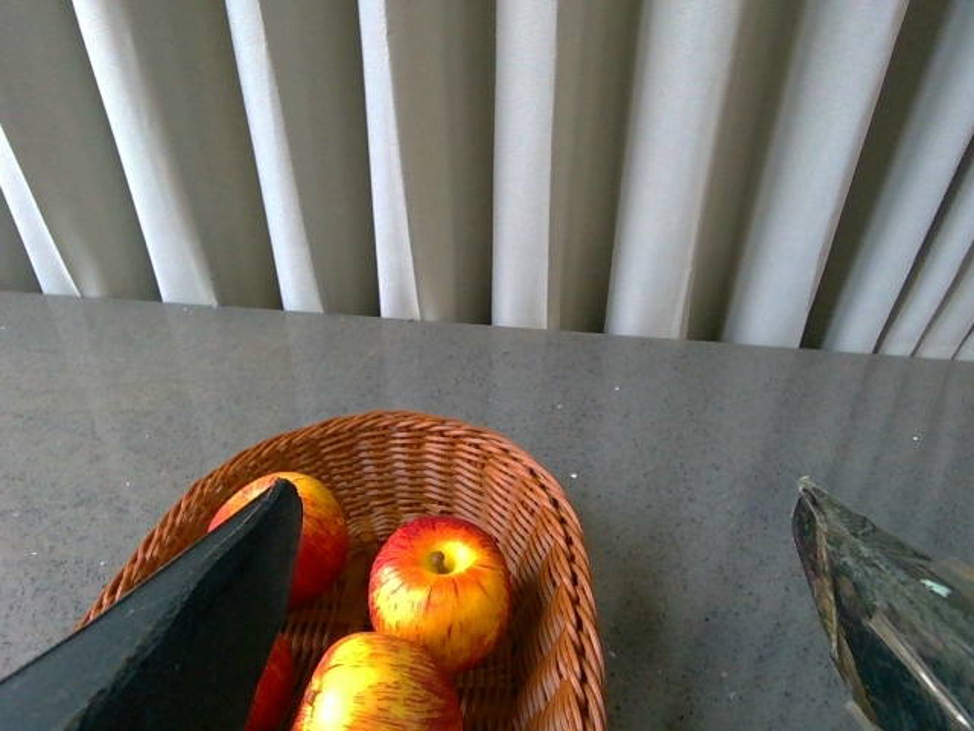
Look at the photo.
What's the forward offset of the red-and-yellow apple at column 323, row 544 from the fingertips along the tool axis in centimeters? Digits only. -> 15.6
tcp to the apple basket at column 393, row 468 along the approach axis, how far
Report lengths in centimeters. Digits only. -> 25.1
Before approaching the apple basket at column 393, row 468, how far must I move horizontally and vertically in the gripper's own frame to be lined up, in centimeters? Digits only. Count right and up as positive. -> (-7.2, -19.5)
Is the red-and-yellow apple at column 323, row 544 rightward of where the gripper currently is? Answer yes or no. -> no
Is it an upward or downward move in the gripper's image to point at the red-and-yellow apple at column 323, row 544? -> down
